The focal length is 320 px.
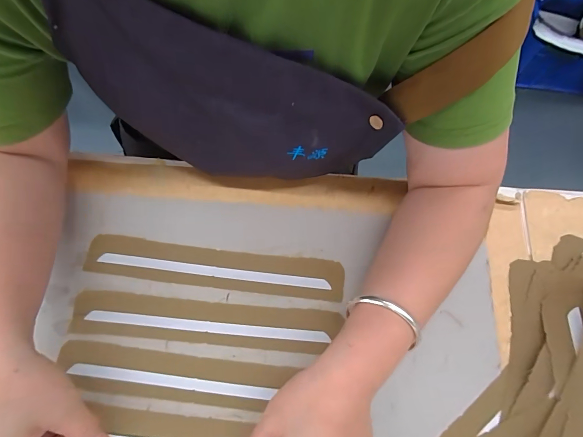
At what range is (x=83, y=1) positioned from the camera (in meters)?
0.19

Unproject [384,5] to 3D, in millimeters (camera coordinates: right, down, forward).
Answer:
(55, -125, 189)

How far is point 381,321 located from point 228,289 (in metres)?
0.16

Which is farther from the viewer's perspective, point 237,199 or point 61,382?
point 237,199

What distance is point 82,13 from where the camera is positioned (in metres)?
0.19

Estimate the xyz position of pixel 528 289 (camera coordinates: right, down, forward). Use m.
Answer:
(0.236, 0.071, 0.323)

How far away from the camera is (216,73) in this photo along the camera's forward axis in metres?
0.22

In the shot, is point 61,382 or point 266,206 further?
point 266,206

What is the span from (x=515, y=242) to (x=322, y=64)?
0.910 feet

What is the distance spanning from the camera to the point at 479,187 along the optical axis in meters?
0.27

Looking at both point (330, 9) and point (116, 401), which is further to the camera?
point (116, 401)

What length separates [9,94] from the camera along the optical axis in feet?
0.80

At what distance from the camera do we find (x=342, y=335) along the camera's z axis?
23.7 cm

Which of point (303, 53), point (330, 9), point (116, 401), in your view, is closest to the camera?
point (330, 9)

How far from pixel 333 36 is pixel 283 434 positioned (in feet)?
0.88

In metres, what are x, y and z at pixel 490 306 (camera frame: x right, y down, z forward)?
(0.196, 0.087, 0.320)

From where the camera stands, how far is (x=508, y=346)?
0.31 metres

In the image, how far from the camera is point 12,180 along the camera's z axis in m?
0.28

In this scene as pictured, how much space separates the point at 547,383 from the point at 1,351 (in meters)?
0.43

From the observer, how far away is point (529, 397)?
0.28 meters

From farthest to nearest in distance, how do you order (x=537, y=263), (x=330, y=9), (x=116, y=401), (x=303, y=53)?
1. (x=537, y=263)
2. (x=116, y=401)
3. (x=303, y=53)
4. (x=330, y=9)

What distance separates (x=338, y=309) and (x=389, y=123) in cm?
18.0

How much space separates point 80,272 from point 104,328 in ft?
0.21
